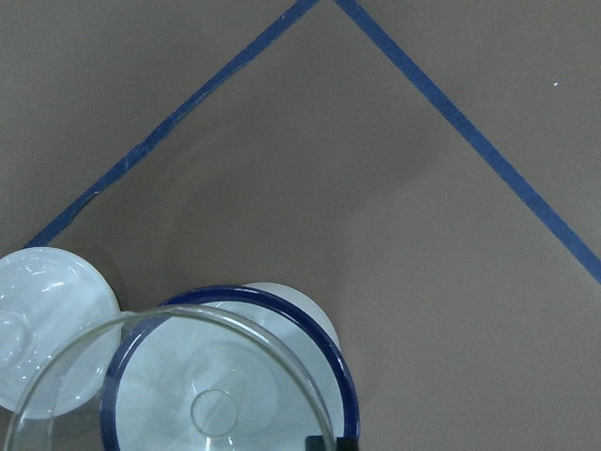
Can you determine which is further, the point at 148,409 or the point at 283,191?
the point at 283,191

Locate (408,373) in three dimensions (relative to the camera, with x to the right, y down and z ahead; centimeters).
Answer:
(6.7, 9.1, 27.0)

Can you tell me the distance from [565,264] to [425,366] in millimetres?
105

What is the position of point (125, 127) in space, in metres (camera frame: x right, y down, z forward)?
(-0.118, -0.068, 0.294)

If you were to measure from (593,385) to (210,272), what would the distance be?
0.245 m

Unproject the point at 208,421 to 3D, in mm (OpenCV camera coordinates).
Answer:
(-40, 85, 191)

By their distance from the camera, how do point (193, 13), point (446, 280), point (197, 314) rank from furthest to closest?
point (193, 13) > point (446, 280) > point (197, 314)

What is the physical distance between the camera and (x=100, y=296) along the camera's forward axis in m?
0.274

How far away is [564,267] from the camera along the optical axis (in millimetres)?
264

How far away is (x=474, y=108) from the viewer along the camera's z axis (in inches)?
10.75

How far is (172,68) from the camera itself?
0.293 m

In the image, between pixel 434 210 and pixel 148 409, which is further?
pixel 434 210

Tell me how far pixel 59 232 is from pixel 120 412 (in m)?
0.152

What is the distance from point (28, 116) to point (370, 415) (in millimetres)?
305

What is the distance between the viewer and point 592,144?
0.265 metres

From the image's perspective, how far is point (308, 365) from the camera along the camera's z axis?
0.610ft

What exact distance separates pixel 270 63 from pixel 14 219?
205mm

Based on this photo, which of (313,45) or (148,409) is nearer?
(148,409)

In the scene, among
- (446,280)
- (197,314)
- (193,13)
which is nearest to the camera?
(197,314)

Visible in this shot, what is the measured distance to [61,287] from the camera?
0.894 feet

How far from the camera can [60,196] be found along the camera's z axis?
29.7 centimetres

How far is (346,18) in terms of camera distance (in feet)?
0.929

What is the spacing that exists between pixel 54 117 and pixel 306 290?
209 mm
